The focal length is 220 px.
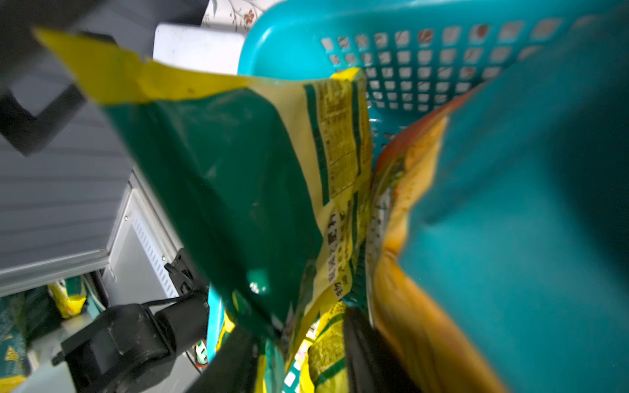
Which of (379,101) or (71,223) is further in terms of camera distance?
(71,223)

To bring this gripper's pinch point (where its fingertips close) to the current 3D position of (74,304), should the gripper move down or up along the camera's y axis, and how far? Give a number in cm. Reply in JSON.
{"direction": "down", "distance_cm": 20.4}

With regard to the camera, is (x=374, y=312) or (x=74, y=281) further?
(x=74, y=281)

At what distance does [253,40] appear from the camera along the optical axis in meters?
0.123

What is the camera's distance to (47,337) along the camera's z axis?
1.772ft

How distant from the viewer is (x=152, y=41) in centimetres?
33.1

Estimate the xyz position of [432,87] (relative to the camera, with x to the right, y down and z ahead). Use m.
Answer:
(0.076, -0.059, 0.132)

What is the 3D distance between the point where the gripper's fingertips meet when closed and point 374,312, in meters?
0.029

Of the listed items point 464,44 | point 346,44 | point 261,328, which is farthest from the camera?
point 346,44

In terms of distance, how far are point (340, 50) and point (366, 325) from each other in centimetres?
13.0

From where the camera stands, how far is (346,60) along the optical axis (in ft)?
0.434

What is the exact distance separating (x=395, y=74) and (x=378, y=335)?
12.7cm

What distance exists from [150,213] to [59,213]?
0.545ft

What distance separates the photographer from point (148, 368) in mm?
241

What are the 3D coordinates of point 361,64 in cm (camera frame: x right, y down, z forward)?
(3.3, -7.2, 13.2)

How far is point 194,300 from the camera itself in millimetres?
320

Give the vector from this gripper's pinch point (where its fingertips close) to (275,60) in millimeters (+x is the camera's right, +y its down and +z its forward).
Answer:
(-19, -125, 38)

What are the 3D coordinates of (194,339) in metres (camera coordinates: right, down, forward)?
(-0.151, 0.186, 0.299)

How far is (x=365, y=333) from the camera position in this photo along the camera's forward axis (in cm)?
7.4

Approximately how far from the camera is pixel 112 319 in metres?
0.245

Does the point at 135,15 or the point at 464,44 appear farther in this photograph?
the point at 135,15

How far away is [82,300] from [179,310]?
0.451 meters

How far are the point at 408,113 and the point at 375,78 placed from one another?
0.044 metres

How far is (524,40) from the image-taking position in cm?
8.8

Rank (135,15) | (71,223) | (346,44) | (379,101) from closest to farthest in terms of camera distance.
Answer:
(346,44) < (379,101) < (135,15) < (71,223)

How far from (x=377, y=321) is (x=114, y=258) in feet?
2.164

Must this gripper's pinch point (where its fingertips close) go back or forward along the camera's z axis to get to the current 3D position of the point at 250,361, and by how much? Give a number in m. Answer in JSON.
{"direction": "back", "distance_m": 0.027}
